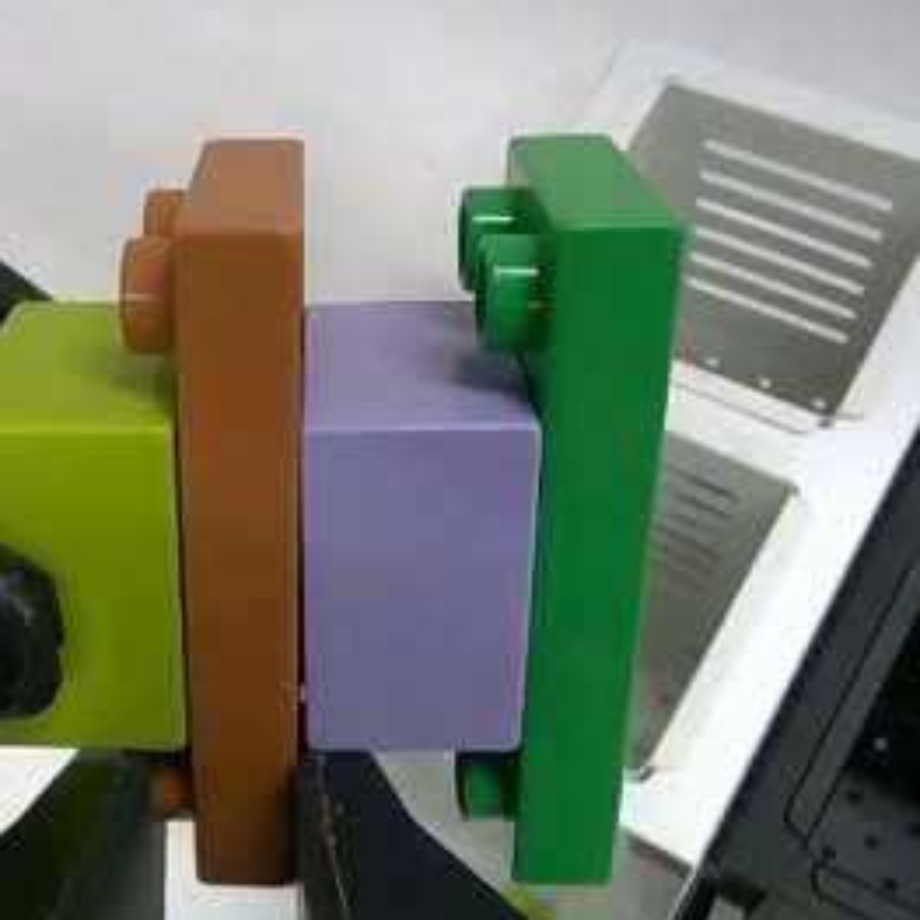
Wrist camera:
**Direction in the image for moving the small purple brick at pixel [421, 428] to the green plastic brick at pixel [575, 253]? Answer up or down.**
Up

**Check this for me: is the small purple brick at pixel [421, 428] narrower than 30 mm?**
Yes

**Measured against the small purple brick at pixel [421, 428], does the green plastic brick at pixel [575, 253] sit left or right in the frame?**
Right

